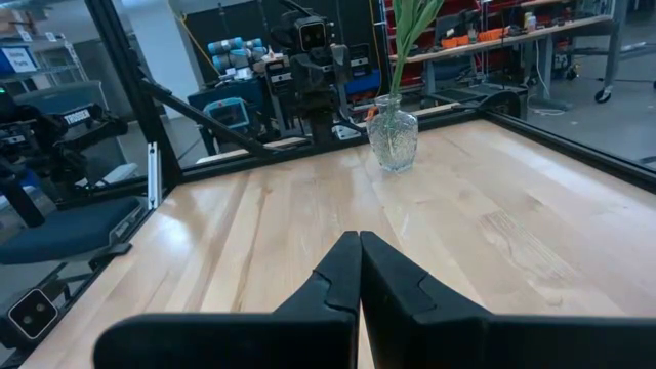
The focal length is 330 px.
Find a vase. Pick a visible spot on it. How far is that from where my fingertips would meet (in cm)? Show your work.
Where the fingertips would meet: pixel (361, 243), depth ≈ 10.9 cm
Vase: pixel (393, 127), depth ≈ 55.5 cm
Ahead = object depth - fingertip depth = 55.5 - 10.9 = 44.6 cm
Right of the fingertips ≈ 9.6 cm
Down from the fingertips ≈ -11.8 cm
Total distance = √(ahead² + right² + down²) = √(44.6² + 9.6² + (-11.8)²) = 47.1 cm
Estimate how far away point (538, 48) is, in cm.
351.1
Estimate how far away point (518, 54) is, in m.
4.159
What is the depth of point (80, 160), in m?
0.767
